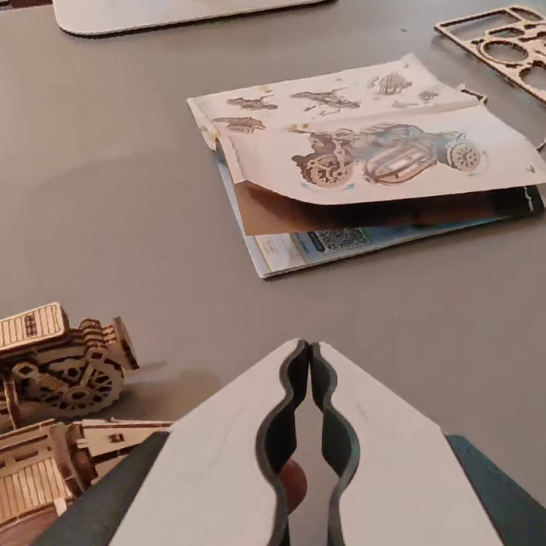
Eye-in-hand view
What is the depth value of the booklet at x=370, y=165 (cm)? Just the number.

24.8

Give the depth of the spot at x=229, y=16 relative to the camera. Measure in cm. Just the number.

43.9

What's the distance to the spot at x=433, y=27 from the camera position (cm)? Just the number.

41.6

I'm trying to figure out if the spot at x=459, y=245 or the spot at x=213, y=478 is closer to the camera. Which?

spot at x=213, y=478

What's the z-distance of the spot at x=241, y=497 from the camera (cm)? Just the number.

7.4

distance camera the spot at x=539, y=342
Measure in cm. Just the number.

20.3

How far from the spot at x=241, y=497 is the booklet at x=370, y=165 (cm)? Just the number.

20.1

